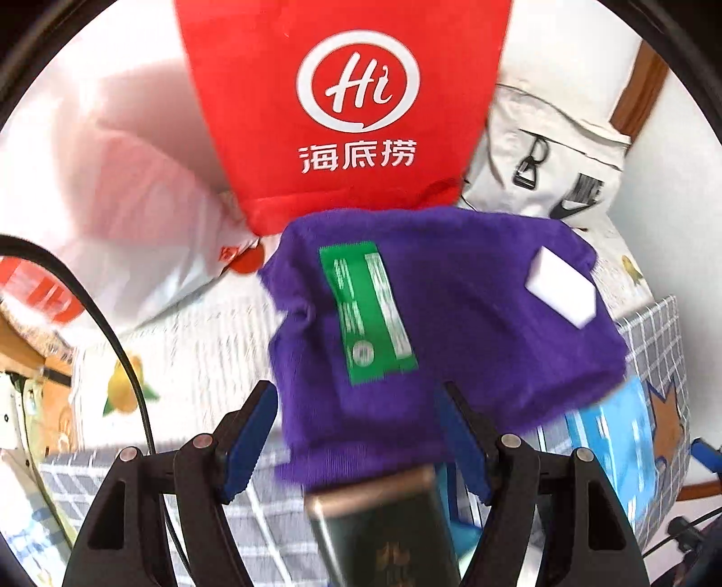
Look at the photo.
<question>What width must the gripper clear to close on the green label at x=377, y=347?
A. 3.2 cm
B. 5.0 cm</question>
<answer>B</answer>
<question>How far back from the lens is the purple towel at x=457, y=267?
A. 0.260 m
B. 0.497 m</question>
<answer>A</answer>
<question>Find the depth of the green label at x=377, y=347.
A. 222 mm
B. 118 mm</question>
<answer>A</answer>
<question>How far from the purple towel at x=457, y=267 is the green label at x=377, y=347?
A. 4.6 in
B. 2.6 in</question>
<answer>A</answer>
